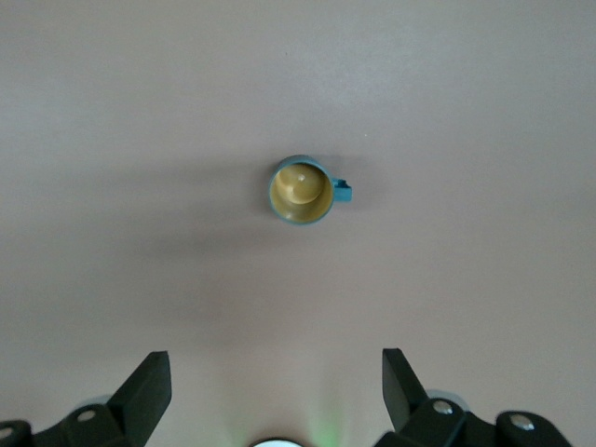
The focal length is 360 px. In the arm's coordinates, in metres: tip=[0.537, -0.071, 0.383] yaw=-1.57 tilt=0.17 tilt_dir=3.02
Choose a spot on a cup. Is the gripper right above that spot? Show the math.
Cup: pixel (304, 191)
Spot straight below the gripper: (295, 192)
Error right in the image ≈ 0.014 m
Error up in the image ≈ 0.002 m
Image right, in the arm's axes = (cos(yaw), sin(yaw)) = (cos(-1.57), sin(-1.57)) = (0.001, -1.000)
Image up, in the arm's axes = (-sin(yaw), cos(yaw)) = (1.000, 0.001)
Move = error right × image right + error up × image up = 0.014 × (0.001, -1.000) + 0.002 × (1.000, 0.001) = (0.002, -0.014) m
Goal = tip + move = (0.537, -0.071) + (0.002, -0.014) = (0.539, -0.085) m
Length of the move = √(0.002² + (-0.014)²) = 0.014 m
Lined up (within 0.02 m)? 0.014 < 0.02, so yes
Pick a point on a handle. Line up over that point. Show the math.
Handle: pixel (342, 190)
Spot straight below the gripper: (295, 192)
Error right in the image ≈ 0.065 m
Error up in the image ≈ 0.011 m
Image right, in the arm's axes = (cos(yaw), sin(yaw)) = (cos(-1.57), sin(-1.57)) = (0.001, -1.000)
Image up, in the arm's axes = (-sin(yaw), cos(yaw)) = (1.000, 0.001)
Move = error right × image right + error up × image up = 0.065 × (0.001, -1.000) + 0.011 × (1.000, 0.001) = (0.011, -0.065) m
Goal = tip + move = (0.537, -0.071) + (0.011, -0.065) = (0.548, -0.136) m
Length of the move = √(0.011² + (-0.065)²) = 0.066 m
Already lined up (within 0.02 m)? 0.066 ≥ 0.02, so no
